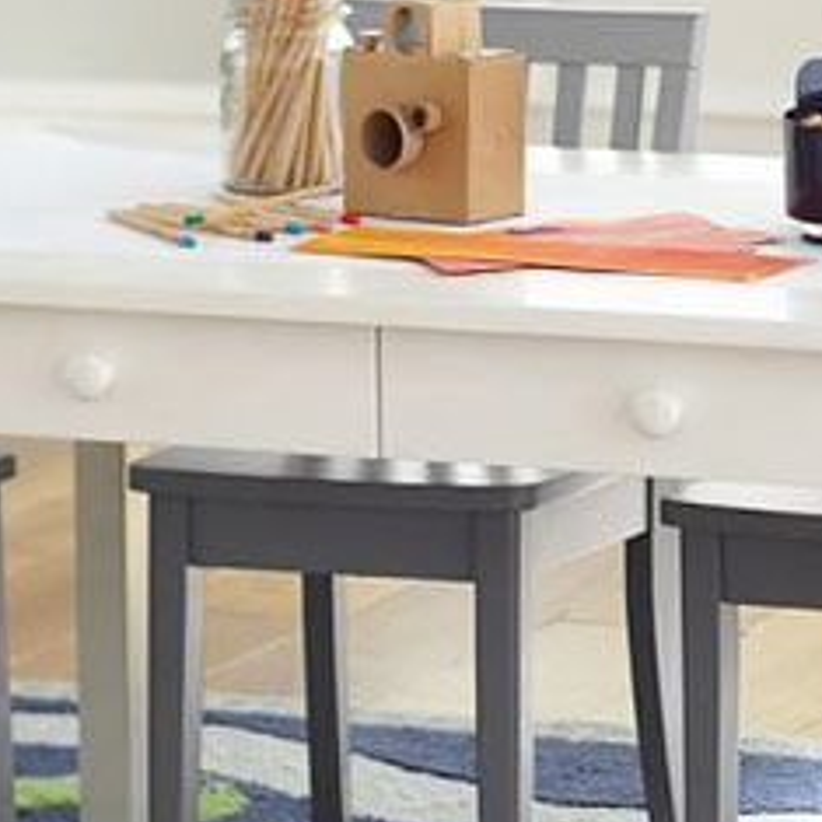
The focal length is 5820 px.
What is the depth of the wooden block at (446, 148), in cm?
475.0
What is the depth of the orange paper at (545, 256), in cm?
453.1
